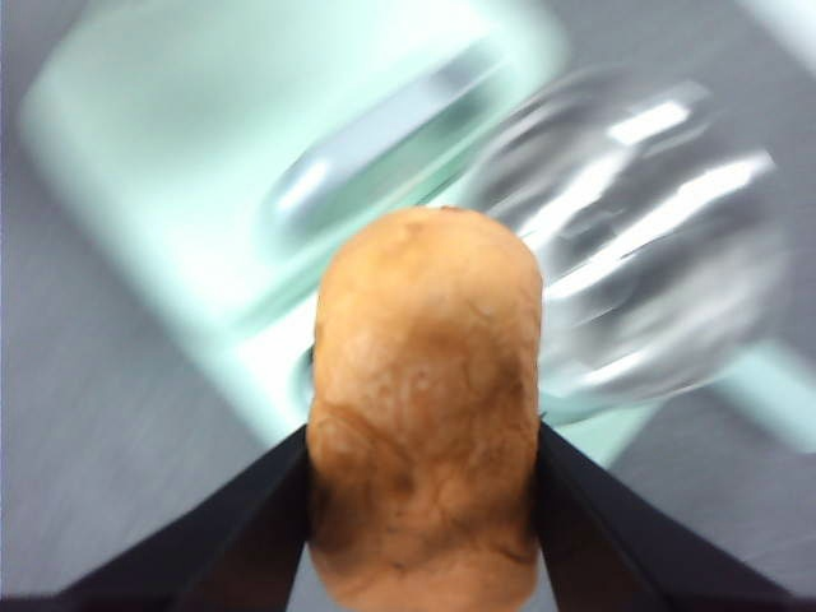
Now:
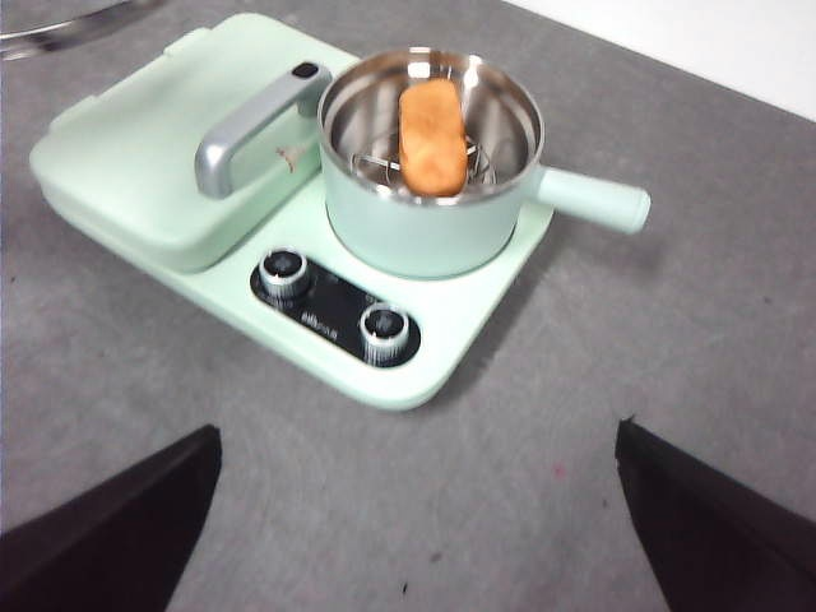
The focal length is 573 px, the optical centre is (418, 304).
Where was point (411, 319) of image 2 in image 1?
hidden
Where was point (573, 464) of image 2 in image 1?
out of view
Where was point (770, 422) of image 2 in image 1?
out of view
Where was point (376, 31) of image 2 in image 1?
out of view
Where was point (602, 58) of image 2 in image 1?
[790, 79]
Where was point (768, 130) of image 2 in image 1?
out of view
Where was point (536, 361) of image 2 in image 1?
hidden
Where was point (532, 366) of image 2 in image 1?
hidden
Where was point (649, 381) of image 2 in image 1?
hidden
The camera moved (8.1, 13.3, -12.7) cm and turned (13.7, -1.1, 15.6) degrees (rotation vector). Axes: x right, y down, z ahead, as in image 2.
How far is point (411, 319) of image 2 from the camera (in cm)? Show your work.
Match in image 1: hidden, so can't triangulate
Depth by eye ~ 40.4 cm
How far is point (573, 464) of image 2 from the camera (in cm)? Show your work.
Match in image 1: out of view, so can't triangulate
Depth by eye ~ 41.7 cm
